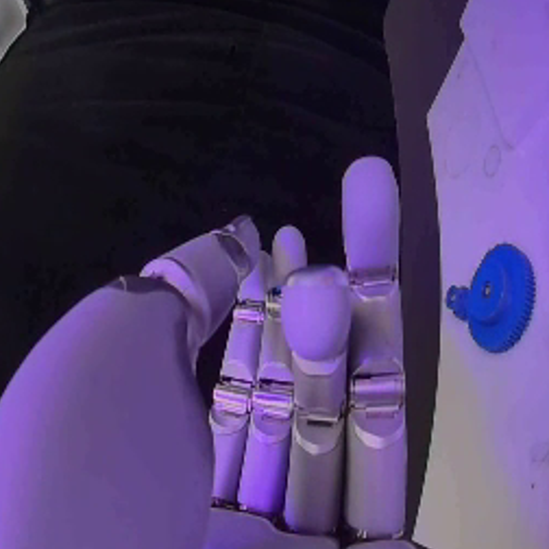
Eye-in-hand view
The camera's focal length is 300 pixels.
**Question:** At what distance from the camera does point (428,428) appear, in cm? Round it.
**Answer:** 26 centimeters

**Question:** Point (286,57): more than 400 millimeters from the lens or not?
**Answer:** yes

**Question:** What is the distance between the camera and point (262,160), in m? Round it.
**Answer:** 0.74 meters

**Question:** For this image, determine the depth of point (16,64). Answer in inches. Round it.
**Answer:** 35 inches

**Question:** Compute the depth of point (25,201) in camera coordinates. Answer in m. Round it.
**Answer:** 0.65 meters

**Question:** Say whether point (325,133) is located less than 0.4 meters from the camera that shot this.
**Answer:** no

